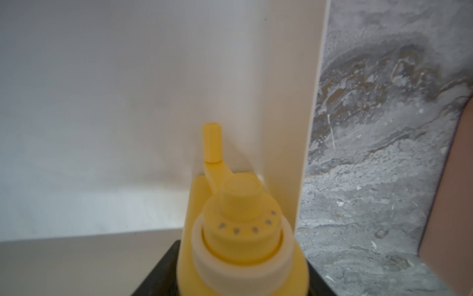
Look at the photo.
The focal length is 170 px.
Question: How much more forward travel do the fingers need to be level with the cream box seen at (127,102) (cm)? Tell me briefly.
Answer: Around 3.7 cm to go.

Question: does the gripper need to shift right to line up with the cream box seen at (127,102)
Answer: no

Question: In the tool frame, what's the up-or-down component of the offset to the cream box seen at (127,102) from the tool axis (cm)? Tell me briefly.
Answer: 6.8 cm up in the wrist view.

